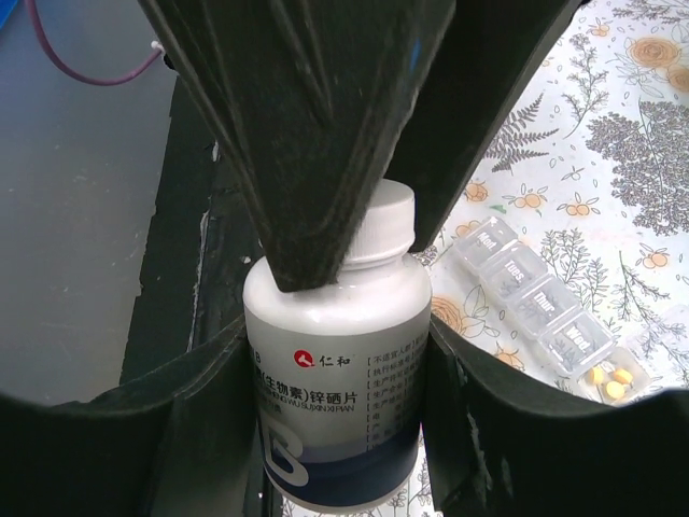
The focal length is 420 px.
Q: Would the surface at (31, 183) be farther from the viewpoint than the surface at (45, 72)? Return a boolean.
A: False
Q: Out of the surface at (586, 325) and the surface at (385, 320), which one is the farther away? Reply in plain English.
A: When the surface at (586, 325) and the surface at (385, 320) are compared by camera distance, the farther is the surface at (586, 325).
Q: Tell me the distance from the camera to the surface at (66, 275). Reply in plain English.
A: The z-distance from the camera to the surface at (66, 275) is 37.3 cm.
Q: Would you say the surface at (158, 24) is behind the surface at (166, 143), depth-wise, from the camera's view? Return a boolean.
A: False
Q: Could you work out the distance between the surface at (31, 183) and the surface at (586, 325)? Reply in plain English.
A: distance from the surface at (31, 183) to the surface at (586, 325) is roughly 51.7 cm
Q: Straight-line distance, the surface at (45, 72) to the surface at (158, 24)? Reply in plain English.
A: Going straight from the surface at (45, 72) to the surface at (158, 24) covers 58.5 cm.
Q: Length of the straight line joining the surface at (166, 143) and the surface at (385, 320)? Reply in plain English.
A: The Euclidean distance from the surface at (166, 143) to the surface at (385, 320) measures 40.3 cm.
